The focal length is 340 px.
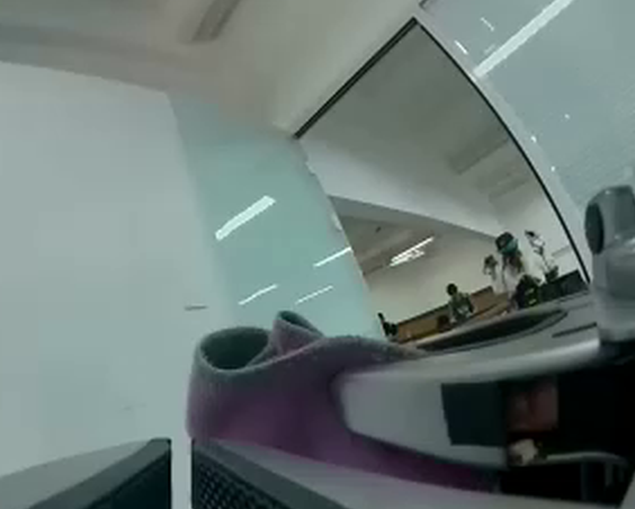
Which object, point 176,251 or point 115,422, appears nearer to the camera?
point 115,422

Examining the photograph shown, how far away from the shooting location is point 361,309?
5.394 ft

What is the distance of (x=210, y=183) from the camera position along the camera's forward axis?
128.7 centimetres

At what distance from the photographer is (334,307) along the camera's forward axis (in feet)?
4.93

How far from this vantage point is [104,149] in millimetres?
980

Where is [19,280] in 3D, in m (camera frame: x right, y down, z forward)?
(-0.726, 0.056, 0.620)

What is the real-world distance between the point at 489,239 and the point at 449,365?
18.556ft

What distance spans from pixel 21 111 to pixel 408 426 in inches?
50.58

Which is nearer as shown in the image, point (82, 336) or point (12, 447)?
point (12, 447)

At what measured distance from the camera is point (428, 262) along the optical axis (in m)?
5.45

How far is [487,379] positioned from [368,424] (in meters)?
0.05

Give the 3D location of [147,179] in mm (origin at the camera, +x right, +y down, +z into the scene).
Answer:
(-570, -277, 1068)

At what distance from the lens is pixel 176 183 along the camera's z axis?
1160 millimetres

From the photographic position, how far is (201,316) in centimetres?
101.2

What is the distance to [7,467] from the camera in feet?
1.45

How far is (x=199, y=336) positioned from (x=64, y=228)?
0.53m

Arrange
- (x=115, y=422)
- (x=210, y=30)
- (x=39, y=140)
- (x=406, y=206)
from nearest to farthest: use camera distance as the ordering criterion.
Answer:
(x=115, y=422) < (x=39, y=140) < (x=210, y=30) < (x=406, y=206)

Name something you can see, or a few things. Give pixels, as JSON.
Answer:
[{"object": "cloth", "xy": [275, 381]}]
